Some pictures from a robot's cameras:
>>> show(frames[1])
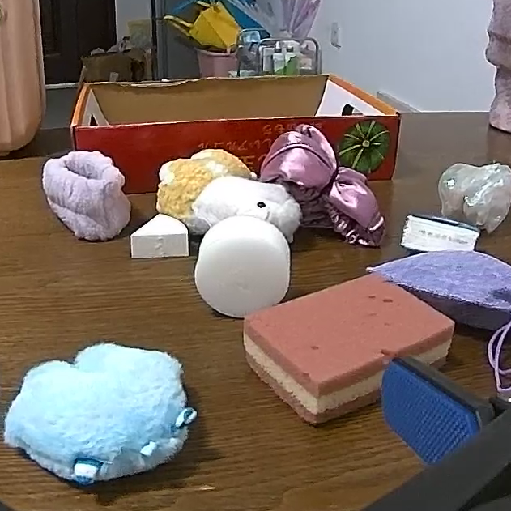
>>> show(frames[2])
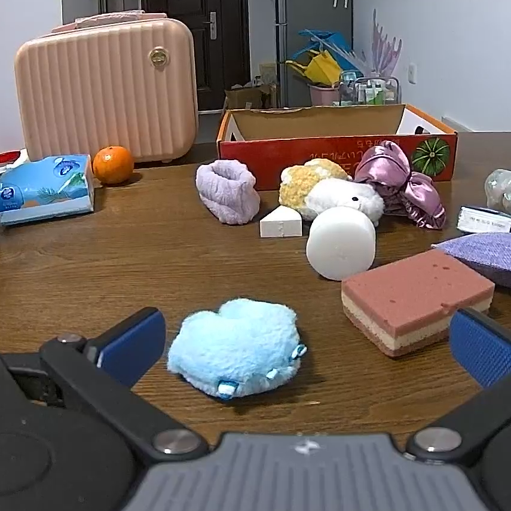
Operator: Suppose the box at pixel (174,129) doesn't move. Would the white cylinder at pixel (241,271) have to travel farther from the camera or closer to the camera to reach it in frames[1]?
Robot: farther
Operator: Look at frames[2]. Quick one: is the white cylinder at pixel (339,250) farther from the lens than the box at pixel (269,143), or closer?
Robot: closer
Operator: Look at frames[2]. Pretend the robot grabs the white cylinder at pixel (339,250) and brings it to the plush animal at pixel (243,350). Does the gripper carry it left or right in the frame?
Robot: left
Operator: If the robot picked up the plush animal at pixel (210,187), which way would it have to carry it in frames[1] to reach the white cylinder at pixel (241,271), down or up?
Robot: down
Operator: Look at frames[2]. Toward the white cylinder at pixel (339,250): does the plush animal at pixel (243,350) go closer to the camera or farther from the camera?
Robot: farther
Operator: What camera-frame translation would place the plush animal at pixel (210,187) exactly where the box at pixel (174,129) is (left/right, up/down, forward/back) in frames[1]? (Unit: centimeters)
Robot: 3.1 cm to the left, 5.9 cm up, 9.7 cm forward
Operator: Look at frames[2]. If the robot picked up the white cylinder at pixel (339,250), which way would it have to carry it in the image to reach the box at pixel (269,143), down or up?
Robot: up
